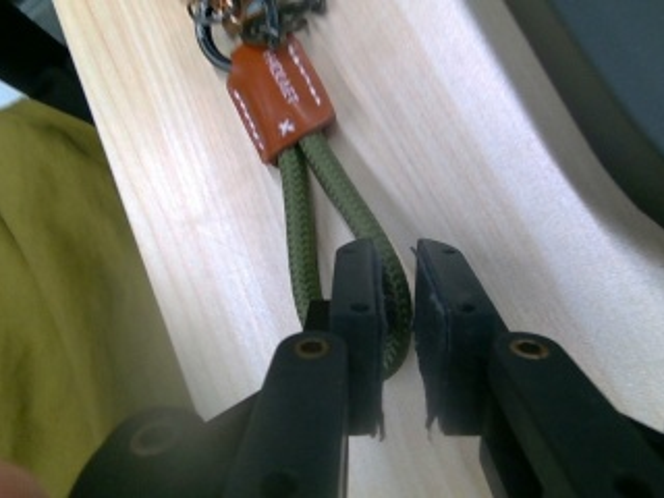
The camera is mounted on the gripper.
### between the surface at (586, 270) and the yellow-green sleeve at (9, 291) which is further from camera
The yellow-green sleeve at (9, 291)

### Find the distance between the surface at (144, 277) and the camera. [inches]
Roughly 8.2in

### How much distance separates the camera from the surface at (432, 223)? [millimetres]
Roughly 120mm

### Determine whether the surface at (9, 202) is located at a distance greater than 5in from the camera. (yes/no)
Yes

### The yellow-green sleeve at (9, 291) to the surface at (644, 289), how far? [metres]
Roughly 0.238m

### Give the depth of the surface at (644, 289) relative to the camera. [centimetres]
Roughly 10.1cm

